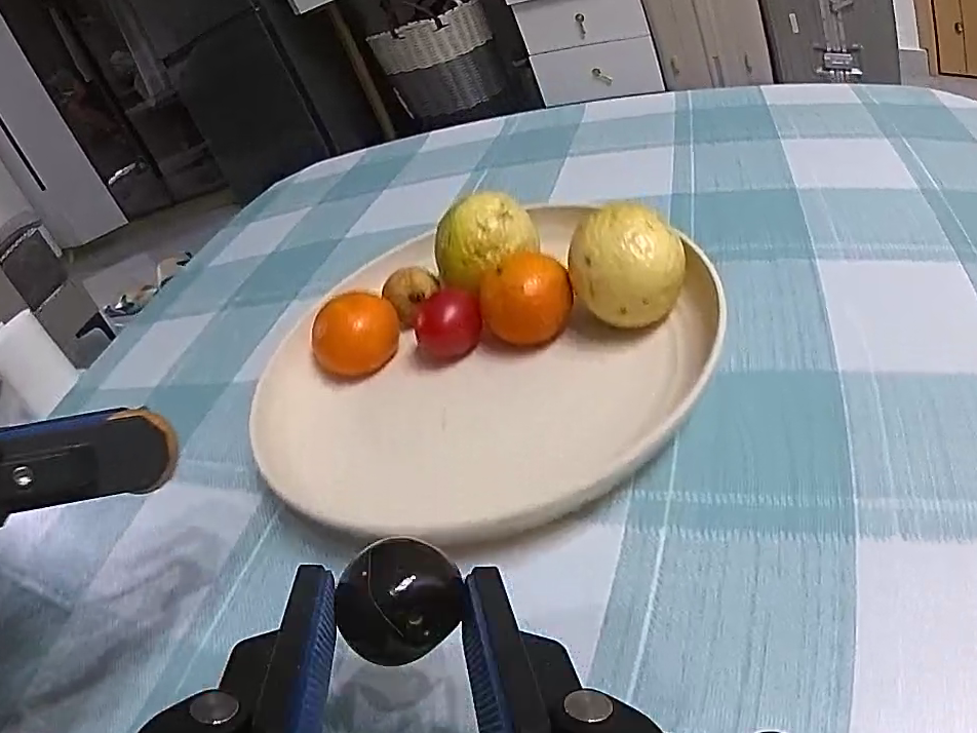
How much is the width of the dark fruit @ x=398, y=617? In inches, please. 1.0
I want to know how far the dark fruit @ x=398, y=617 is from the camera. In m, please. 0.120
